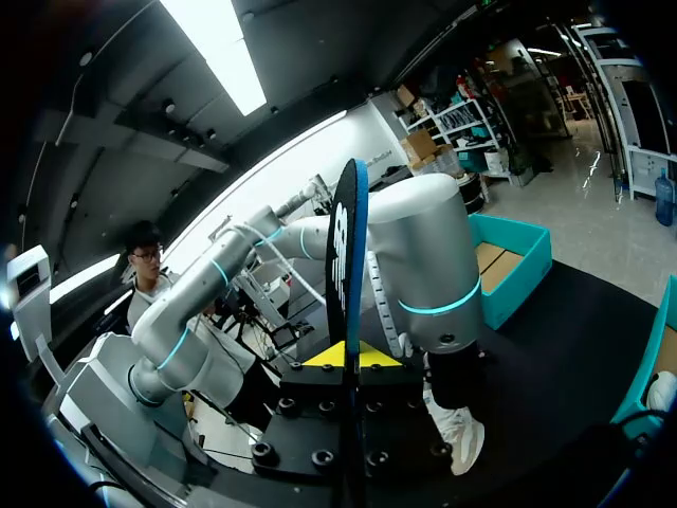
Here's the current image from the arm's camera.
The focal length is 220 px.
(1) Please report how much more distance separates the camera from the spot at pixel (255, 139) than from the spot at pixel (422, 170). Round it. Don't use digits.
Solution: one hundred thirty-eight centimetres
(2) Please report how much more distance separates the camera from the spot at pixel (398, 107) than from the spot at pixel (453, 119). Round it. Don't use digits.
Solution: one hundred thirty-seven centimetres
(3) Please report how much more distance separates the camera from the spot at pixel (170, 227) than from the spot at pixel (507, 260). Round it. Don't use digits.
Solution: three hundred thirty-two centimetres
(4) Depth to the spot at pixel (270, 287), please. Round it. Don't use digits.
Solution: two hundred seventy-eight centimetres
